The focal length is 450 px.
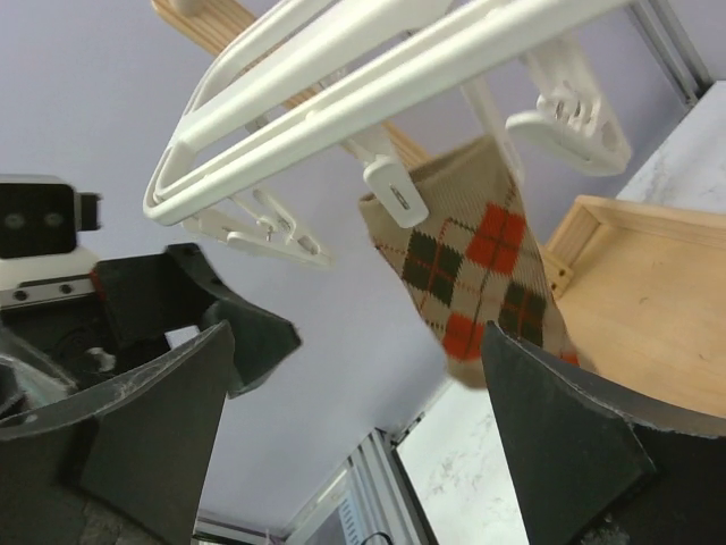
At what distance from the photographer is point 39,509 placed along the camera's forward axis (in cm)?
6.3

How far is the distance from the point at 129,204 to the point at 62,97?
0.123 m

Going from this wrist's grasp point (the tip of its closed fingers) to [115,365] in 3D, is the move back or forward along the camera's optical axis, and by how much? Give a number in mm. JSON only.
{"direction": "forward", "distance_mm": 85}

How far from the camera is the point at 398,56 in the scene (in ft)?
0.443

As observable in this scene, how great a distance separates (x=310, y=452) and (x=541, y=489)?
72.8 cm

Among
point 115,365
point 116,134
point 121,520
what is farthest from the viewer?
point 116,134

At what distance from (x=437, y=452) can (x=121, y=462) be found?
2.078 ft

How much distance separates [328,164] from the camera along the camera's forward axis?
566 mm

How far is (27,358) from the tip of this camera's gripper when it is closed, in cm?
11.7

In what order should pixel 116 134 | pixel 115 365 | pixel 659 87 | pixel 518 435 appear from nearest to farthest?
pixel 518 435 → pixel 115 365 → pixel 116 134 → pixel 659 87

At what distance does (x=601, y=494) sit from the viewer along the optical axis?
0.077 meters

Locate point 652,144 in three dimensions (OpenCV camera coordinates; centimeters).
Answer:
(43.2, -19.0, 64.9)

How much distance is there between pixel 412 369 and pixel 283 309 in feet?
0.826

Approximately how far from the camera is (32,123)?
450 mm

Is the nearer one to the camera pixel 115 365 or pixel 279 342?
pixel 279 342

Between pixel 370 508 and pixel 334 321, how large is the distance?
303mm

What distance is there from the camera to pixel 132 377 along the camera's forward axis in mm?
99

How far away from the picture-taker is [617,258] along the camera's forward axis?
572mm

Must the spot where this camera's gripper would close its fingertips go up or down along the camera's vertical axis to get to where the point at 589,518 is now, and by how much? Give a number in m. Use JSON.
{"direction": "down", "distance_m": 0.025}

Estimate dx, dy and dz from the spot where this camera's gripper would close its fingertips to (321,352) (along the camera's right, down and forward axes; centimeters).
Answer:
(-5.9, 10.1, 53.8)

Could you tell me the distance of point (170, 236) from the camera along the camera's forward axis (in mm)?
537

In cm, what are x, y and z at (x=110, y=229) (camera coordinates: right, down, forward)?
(-28.9, -5.0, 50.8)

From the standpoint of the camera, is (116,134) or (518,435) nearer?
(518,435)

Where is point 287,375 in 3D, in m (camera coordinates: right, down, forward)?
(-0.114, 0.158, 0.689)

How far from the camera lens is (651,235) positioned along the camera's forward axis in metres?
0.550

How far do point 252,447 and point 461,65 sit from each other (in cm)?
72.9

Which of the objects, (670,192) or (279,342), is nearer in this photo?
(279,342)
